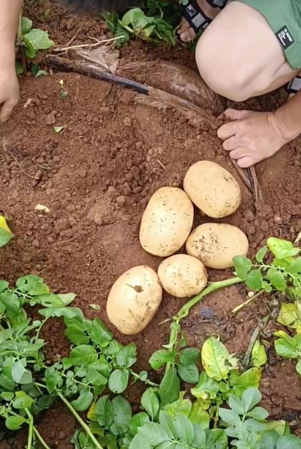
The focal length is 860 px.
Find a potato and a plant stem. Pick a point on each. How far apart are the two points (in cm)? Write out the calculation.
Potato: at (166, 222), depth ~ 137.8 cm
Plant stem: at (193, 303), depth ~ 138.3 cm
Offset in the image plane ~ 13.8 cm
Depth offset = 138.3 - 137.8 = 0.5 cm
Total distance = sqrt(offset in the image plane**2 + depth offset**2) = sqrt(13.8**2 + 0.5**2) = 13.8 cm
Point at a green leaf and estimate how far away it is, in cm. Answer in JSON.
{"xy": [215, 359], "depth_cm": 132.7}
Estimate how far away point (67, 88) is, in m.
1.533
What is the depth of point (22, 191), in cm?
147.7
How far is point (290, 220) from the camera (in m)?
1.481
